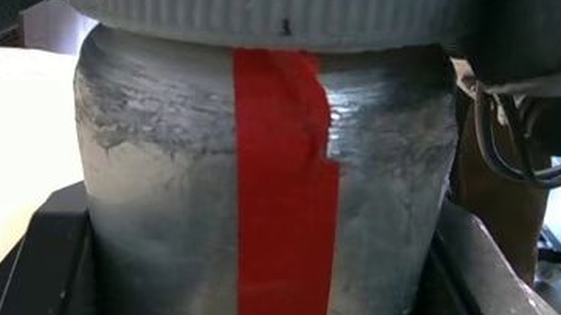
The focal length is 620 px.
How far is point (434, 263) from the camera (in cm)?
7.0
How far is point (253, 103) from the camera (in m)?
0.058
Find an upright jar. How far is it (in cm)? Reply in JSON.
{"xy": [265, 311], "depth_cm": 6.4}
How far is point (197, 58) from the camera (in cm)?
5.9
